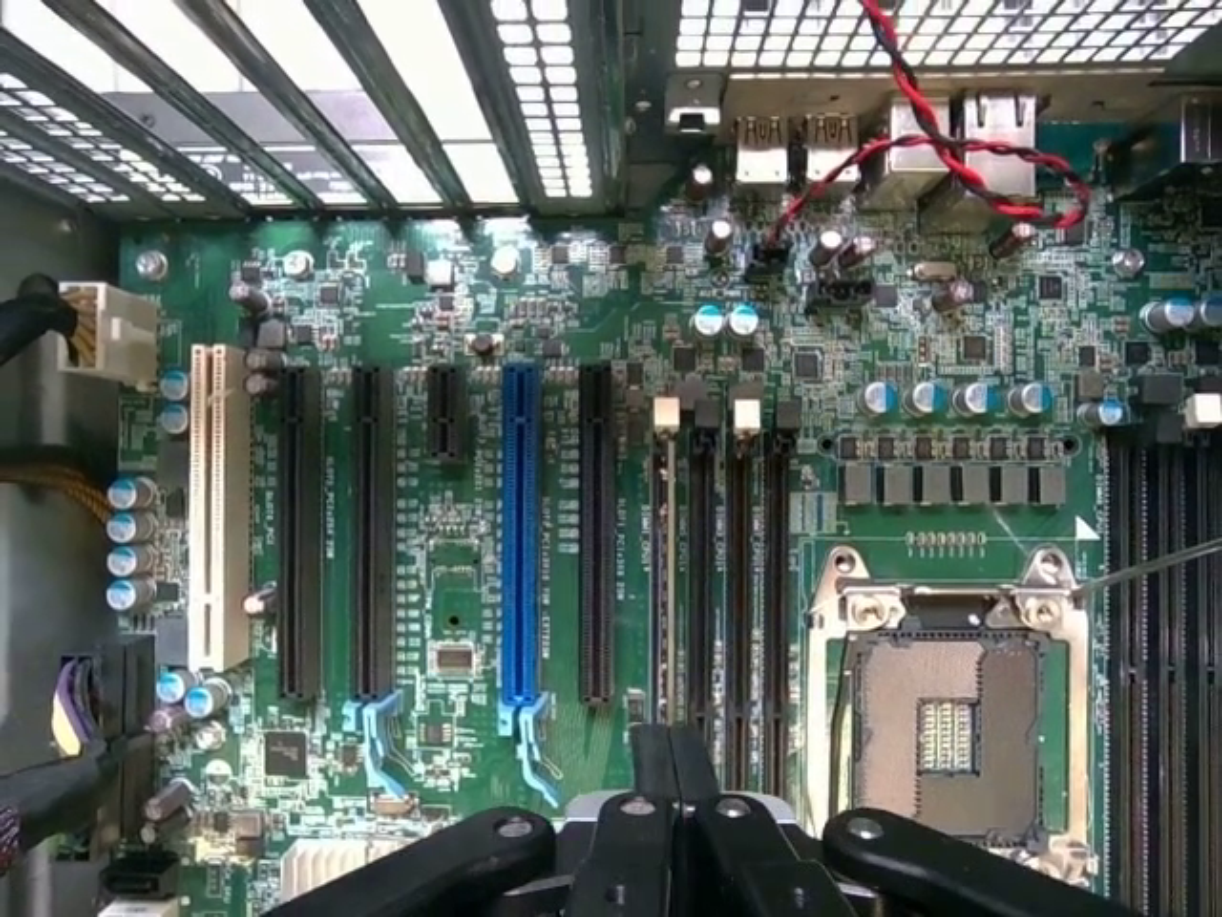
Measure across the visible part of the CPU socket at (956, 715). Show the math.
Actual size: about 7.7 cm
Edges: (806, 715), (1087, 715)
Size in pixels = 1087 - 806 = 281 px
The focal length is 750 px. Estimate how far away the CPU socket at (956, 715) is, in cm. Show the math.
Depth = focal length * actual size / size in pixels = 750 * 7.7 / 281 = 20.6 cm
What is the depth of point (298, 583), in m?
0.203
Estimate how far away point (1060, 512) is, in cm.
20.5
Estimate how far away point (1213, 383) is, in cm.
20.1
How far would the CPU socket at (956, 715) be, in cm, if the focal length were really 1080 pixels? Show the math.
Depth = focal length * actual size / size in pixels = 1080 * 7.7 / 281 = 29.6 cm
